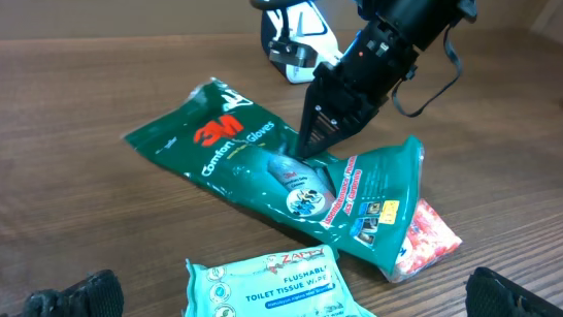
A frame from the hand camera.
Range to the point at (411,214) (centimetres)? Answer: about 25.6cm
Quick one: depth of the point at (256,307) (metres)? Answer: about 0.216m
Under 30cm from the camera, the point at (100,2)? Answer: no
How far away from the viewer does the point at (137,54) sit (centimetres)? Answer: about 51.9cm
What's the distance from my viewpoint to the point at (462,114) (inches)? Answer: about 19.5in
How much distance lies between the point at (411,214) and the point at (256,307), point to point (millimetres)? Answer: about 136mm
